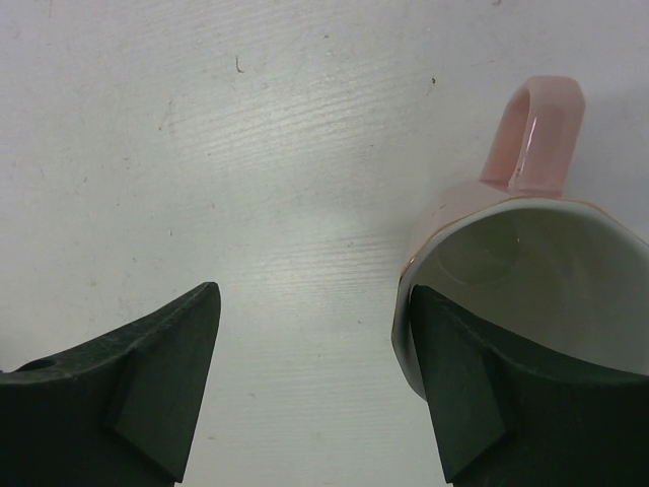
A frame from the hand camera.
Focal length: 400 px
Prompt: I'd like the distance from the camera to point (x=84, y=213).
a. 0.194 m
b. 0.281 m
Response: b. 0.281 m

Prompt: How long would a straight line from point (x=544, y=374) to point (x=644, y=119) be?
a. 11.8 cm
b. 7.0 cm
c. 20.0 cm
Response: c. 20.0 cm

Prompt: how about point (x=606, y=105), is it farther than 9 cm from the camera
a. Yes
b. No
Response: a. Yes

